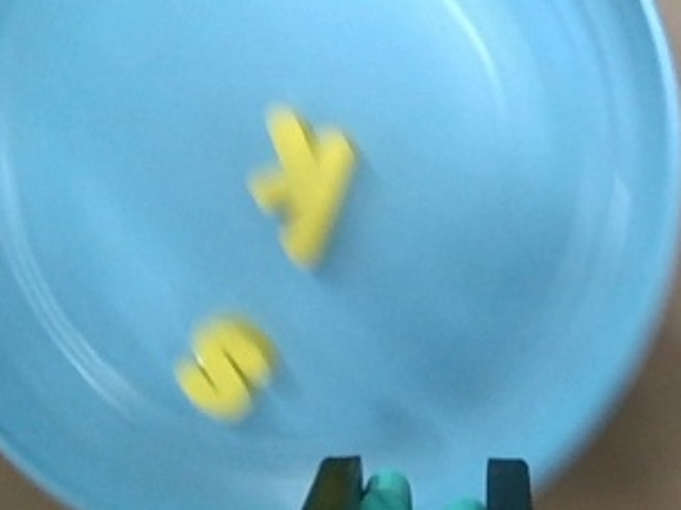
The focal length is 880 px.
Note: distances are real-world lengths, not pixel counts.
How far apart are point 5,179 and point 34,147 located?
0.037ft

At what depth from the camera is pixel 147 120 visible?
234mm

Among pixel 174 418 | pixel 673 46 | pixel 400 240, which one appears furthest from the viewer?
pixel 174 418

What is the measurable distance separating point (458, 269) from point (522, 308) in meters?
0.018

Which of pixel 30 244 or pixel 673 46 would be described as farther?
pixel 30 244

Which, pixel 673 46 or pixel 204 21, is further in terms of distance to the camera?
pixel 204 21

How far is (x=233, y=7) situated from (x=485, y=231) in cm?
8.5

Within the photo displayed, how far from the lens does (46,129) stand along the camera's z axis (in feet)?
0.787

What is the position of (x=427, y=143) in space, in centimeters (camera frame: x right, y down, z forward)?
(2.2, -2.8, 21.6)

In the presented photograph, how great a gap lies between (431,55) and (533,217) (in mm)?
47

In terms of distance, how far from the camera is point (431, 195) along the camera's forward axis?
0.715ft

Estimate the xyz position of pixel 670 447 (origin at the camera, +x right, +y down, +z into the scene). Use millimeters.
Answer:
(85, 50, 218)

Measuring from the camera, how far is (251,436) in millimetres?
242

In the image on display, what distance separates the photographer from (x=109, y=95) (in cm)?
23.5

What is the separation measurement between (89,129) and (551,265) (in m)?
0.125

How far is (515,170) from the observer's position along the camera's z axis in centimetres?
21.0

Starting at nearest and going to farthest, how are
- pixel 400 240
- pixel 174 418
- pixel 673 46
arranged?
pixel 673 46 → pixel 400 240 → pixel 174 418

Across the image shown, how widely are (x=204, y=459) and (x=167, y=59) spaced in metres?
0.104

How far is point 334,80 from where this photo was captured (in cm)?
21.9

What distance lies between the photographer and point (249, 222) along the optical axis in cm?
23.2

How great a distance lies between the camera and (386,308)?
226 mm

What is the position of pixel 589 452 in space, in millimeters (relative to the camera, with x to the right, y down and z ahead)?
(65, 51, 224)
